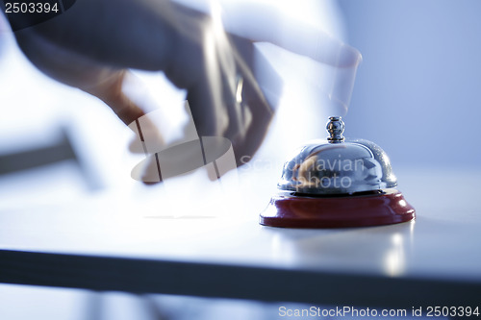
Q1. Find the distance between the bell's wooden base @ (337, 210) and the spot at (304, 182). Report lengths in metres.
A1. 0.027 metres

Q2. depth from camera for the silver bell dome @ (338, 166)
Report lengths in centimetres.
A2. 49.4 centimetres

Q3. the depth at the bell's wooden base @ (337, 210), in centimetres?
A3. 48.4 centimetres

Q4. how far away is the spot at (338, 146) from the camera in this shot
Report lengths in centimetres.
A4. 50.6 centimetres

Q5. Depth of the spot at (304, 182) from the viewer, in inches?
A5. 19.7 inches

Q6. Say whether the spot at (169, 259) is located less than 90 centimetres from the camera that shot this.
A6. Yep

